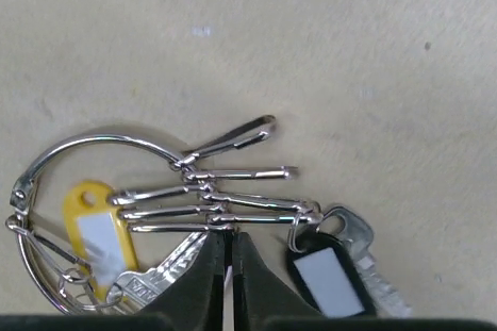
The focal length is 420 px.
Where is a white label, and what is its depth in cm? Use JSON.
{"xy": [326, 279], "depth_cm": 14.5}
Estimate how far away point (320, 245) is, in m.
0.144
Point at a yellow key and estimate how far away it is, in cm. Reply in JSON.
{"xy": [99, 236], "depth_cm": 15.5}
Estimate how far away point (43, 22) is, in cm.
13.6
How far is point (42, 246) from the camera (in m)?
0.162
